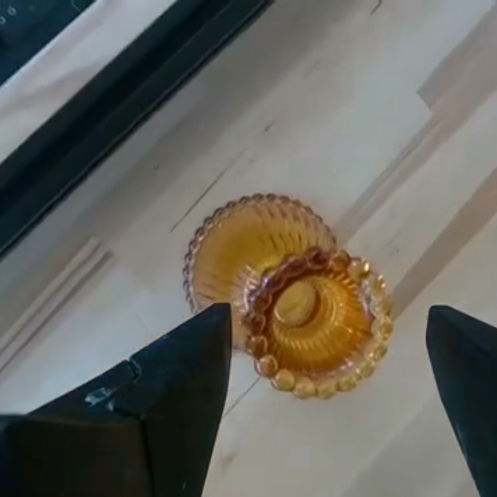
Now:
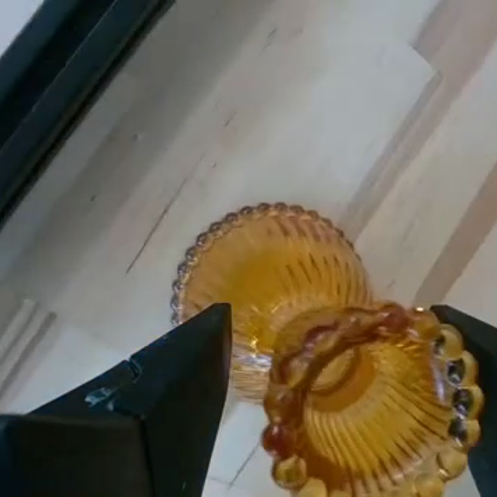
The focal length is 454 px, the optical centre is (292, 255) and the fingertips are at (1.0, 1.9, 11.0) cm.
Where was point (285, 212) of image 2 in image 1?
[287, 203]
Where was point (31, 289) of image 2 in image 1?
[97, 231]
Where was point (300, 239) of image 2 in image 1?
[294, 222]
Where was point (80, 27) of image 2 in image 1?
[174, 43]
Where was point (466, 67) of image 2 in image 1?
[460, 116]
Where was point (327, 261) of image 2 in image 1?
[310, 241]
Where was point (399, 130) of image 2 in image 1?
[398, 157]
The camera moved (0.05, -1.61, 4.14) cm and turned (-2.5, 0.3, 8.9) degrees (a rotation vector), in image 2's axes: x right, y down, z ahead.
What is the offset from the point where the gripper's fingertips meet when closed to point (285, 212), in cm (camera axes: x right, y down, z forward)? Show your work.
Match in image 1: (287, 203)
Lens distortion: small
Corrected for the turn = (287, 203) rotated by (2.5, -0.3, -8.9) degrees = (275, 184)
Parallax in y = 184 - 212 = -28 px
Pixels from centre = 184 - 255 = -71 px
Depth = (focal length * move down - pixels from centre * move ahead) / parallax = (454 * (-1.61) - (-71) * 4.14) / (-28) = (-730.94 - (-293.94)) / (-28) = -437 / (-28) = 15.6 cm
Right of the camera = (x - centre x) * depth / focal length = (285 - 292) * 15.6 / 454 = -0.2 cm
Down from the camera = (y - centre y) * depth / focal length = (212 - 255) * 15.6 / 454 = -1.5 cm
From the fingertips = (right, down, depth) - fingertips = (-0.2, -1.5, 15.6) - (1.0, 1.9, 11.0) = (-1.2, -3.4, 4.6) cm
Between the fingers? no
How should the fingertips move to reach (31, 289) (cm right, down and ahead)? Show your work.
Match in image 1: (97, 231)
Lens distortion: small
Corrected for the turn = (97, 231) rotated by (2.5, -0.3, -8.9) degrees = (91, 242)
Parallax in x = 91 - 31 = 60 px
Pixels from centre = 91 - 292 = -201 px
Depth = (focal length * move right - pixels from centre * move ahead) / parallax = (454 * 0.05 - (-201) * 4.14) / 60 = (22.7 - (-832.14)) / 60 = 854.84 / 60 = 14.2 cm
Right of the camera = (x - centre x) * depth / focal length = (31 - 292) * 14.2 / 454 = -8.2 cm
Down from the camera = (y - centre y) * depth / focal length = (289 - 255) * 14.2 / 454 = 1.1 cm
From the fingertips = (right, down, depth) - fingertips = (-8.2, 1.1, 14.2) - (1.0, 1.9, 11.0) = (-9.2, -0.8, 3.2) cm
Between the fingers? no
